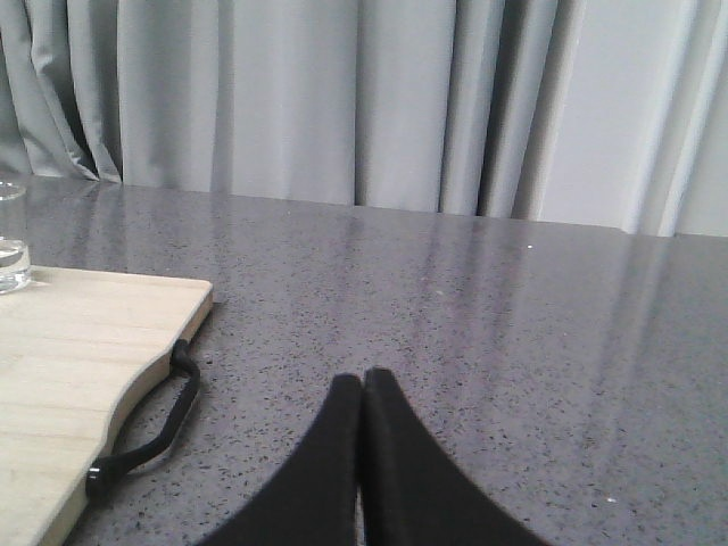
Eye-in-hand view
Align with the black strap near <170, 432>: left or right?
Left
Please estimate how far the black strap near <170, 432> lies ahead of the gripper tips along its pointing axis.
10.9 cm
